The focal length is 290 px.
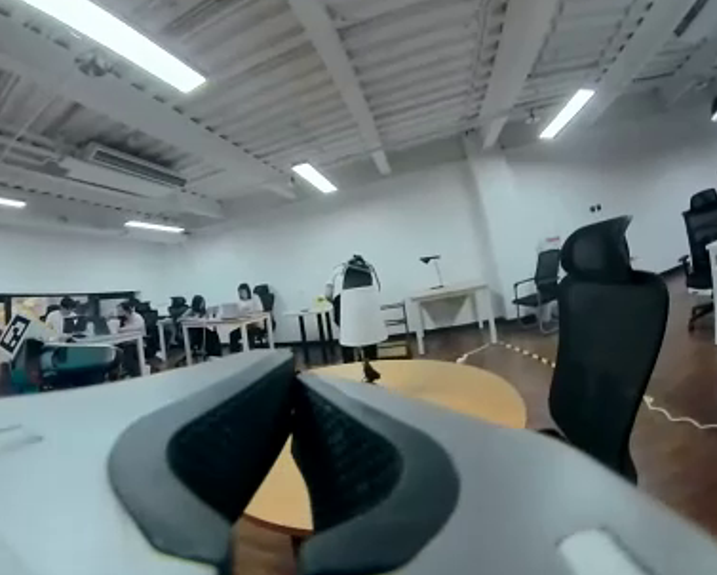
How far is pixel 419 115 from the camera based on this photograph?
324.4 centimetres

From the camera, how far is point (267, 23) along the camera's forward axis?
4.790 ft

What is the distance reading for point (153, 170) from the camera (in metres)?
2.904

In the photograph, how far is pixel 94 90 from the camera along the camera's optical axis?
131.8 centimetres

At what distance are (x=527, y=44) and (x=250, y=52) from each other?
99.01 inches

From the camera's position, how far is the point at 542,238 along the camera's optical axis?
4.079 metres

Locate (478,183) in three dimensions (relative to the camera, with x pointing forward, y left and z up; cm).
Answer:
(411.7, -184.1, 144.4)

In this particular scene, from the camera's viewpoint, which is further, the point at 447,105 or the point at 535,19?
the point at 447,105

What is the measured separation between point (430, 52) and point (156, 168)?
140.76 inches

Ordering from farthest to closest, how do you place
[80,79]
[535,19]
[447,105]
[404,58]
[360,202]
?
[360,202]
[447,105]
[404,58]
[535,19]
[80,79]

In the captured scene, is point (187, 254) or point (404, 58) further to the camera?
point (187, 254)

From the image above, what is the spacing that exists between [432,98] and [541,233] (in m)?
2.561

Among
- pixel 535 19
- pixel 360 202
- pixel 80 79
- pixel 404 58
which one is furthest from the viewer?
pixel 360 202

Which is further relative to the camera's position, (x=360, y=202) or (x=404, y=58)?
(x=360, y=202)

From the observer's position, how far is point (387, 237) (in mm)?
4392

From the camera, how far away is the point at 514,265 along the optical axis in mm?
4122

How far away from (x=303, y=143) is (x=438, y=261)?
2551 mm

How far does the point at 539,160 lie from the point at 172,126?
5073 mm

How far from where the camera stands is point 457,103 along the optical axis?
315.7 cm

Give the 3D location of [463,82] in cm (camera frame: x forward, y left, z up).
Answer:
(276.3, -131.8, 221.7)

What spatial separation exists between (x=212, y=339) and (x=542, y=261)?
4.326m

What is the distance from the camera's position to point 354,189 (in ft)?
14.447

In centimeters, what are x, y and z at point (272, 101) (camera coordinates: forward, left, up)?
(235.4, 80.4, 179.6)
